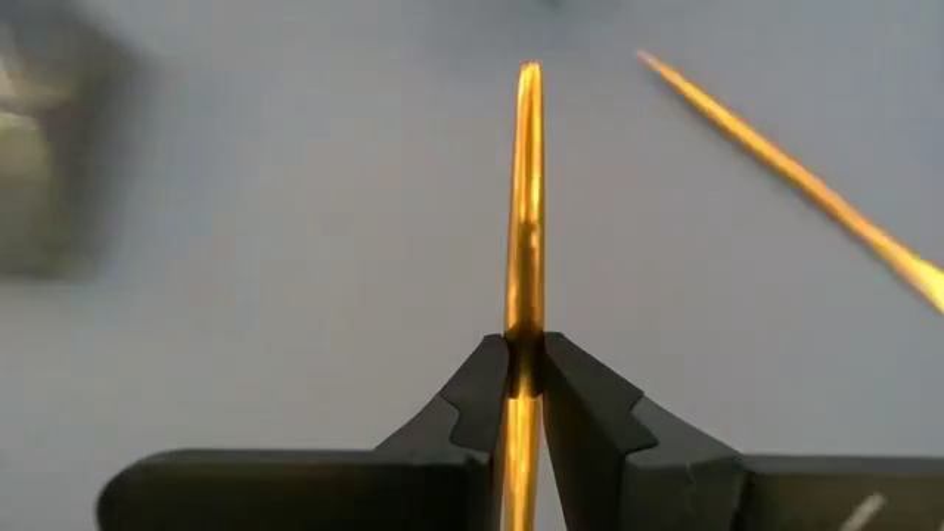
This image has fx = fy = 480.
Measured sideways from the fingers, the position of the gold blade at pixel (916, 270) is 19.4 cm to the right.
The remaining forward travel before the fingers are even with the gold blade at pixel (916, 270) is 11.0 cm.
